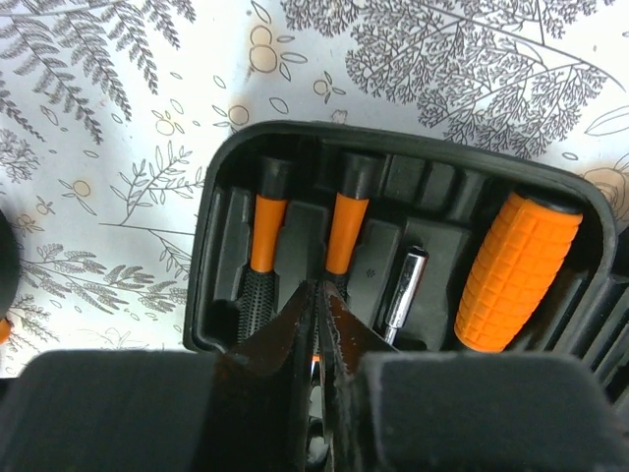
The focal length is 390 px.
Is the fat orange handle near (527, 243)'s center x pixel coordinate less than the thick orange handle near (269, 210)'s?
no

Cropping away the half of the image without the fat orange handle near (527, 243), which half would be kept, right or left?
right

